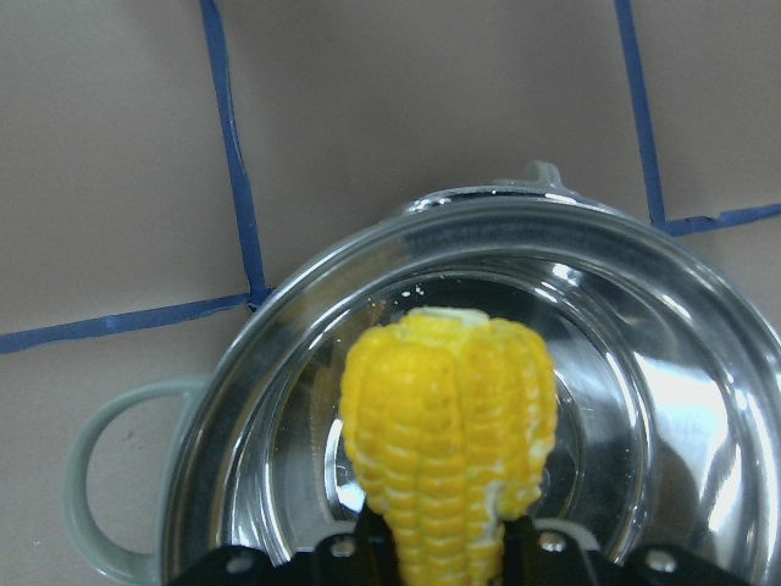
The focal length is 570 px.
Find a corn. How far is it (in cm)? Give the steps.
Position in the image: (448, 403)
Edge pixels: (345, 446), (552, 446)
Apparent size = 552 - 345 = 207 px
Physical size: about 4.9 cm
Depth = focal length * physical size / apparent size = 570 * 4.9 / 207 = 13.5 cm
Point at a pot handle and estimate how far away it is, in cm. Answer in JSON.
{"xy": [123, 564], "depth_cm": 18.9}
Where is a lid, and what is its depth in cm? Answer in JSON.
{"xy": [668, 371], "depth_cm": 24.7}
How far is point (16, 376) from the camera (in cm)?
29.7
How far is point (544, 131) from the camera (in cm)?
32.9
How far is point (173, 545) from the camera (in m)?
0.18
